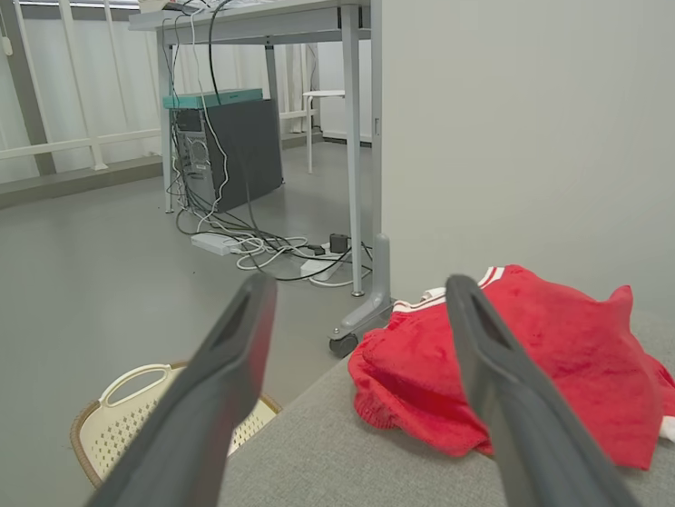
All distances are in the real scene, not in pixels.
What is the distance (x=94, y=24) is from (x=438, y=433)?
269.0 centimetres

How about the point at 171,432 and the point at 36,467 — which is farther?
the point at 36,467

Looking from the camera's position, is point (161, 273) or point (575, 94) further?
point (161, 273)

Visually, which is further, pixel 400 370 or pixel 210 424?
pixel 400 370

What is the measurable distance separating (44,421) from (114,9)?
2140 millimetres

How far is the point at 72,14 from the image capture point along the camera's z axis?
2202 mm

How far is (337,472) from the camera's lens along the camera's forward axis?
305mm

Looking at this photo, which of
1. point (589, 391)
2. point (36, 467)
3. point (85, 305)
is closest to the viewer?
point (589, 391)

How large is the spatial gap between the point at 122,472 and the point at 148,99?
2841 mm

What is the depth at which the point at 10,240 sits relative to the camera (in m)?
2.039

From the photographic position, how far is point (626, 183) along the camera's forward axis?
668 millimetres

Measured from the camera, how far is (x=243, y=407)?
8.2 cm

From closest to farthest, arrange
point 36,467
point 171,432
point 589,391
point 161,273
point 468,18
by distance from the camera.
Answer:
point 171,432 → point 589,391 → point 468,18 → point 36,467 → point 161,273

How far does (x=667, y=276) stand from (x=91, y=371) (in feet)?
4.185

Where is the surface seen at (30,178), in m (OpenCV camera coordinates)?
(-1.597, -0.390, 2.419)

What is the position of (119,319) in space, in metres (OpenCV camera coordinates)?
(-0.638, 0.196, 1.352)

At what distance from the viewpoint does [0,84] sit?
2.165 meters

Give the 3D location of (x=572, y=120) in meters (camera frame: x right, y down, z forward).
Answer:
(0.385, -0.217, 0.692)

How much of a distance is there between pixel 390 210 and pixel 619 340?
0.758 m

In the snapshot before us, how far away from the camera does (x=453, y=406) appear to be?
30.5 cm

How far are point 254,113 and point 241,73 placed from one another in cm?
71.6

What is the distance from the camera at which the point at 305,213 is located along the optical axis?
1.930m

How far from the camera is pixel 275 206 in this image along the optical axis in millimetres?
2034
